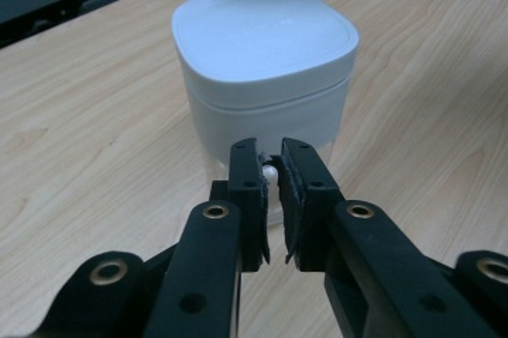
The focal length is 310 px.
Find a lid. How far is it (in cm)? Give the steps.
Location: (265, 51)
Endpoints: (179, 54), (354, 54)
Span in pixels = 354 - 179 = 175 px
Physical span ~ 7.3 cm
Depth = focal length * physical span / span in pixels = 310 * 7.3 / 175 = 12.9 cm
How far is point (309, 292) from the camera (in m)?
0.175
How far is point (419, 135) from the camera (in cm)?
24.7
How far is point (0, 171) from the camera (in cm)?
24.4
